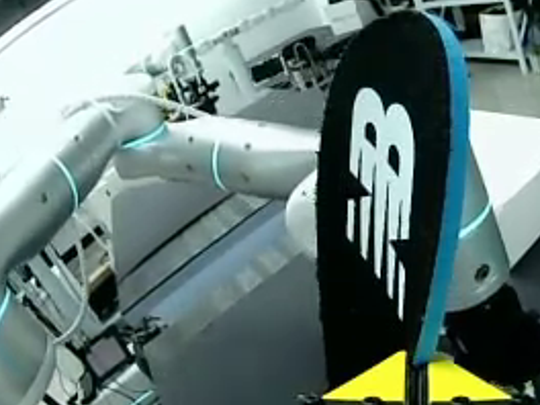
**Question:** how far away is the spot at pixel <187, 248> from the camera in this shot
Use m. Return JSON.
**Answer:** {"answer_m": 1.44}

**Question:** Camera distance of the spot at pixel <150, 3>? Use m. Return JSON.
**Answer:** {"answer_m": 4.29}

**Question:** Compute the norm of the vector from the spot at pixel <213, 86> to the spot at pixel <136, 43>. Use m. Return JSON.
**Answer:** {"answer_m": 3.17}

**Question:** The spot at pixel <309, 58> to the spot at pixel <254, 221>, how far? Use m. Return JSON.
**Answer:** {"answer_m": 2.66}

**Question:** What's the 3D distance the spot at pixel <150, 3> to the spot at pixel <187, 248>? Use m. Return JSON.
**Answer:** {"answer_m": 3.81}

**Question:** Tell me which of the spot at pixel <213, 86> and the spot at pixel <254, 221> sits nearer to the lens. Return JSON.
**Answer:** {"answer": "spot at pixel <254, 221>"}

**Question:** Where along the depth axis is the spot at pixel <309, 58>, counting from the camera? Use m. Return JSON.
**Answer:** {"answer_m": 3.69}

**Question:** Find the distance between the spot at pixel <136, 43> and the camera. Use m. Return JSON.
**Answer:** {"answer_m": 4.35}

